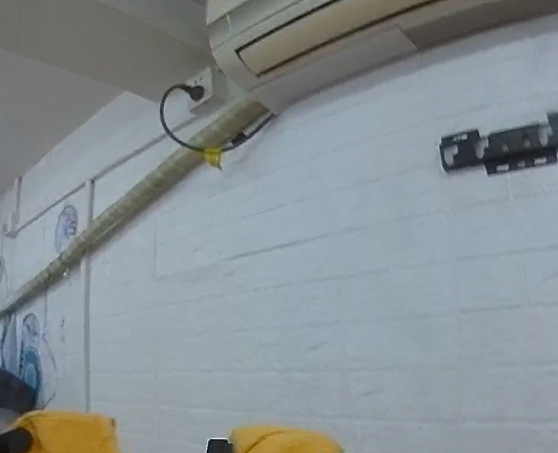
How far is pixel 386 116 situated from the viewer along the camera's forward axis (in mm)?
801

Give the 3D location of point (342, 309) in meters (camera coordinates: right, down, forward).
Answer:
(0.105, 0.134, 0.778)

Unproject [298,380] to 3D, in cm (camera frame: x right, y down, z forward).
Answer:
(3.6, 26.2, 80.0)

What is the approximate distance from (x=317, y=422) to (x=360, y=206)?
0.366 metres

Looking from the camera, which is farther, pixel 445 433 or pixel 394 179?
pixel 394 179

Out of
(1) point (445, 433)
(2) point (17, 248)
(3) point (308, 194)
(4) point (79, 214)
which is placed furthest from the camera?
(2) point (17, 248)

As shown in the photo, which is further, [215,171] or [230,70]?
[215,171]

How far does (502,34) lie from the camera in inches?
27.09

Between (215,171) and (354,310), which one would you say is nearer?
(354,310)

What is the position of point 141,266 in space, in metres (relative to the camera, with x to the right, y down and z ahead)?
(-0.340, 0.094, 1.165)

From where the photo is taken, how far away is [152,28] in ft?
3.144

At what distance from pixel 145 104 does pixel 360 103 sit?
71.1cm

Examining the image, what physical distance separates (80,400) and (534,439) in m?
1.197

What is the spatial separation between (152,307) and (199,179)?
32.0 cm

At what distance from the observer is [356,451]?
0.698 m

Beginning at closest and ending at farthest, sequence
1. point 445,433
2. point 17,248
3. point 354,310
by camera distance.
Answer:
point 445,433 → point 354,310 → point 17,248

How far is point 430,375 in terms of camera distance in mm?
657

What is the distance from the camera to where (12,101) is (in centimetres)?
138.0

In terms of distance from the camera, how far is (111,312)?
1.220m

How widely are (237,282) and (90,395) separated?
64.2 centimetres

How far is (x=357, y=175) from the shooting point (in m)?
0.814

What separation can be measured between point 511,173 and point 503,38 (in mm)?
237

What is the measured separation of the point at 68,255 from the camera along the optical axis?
1334 mm
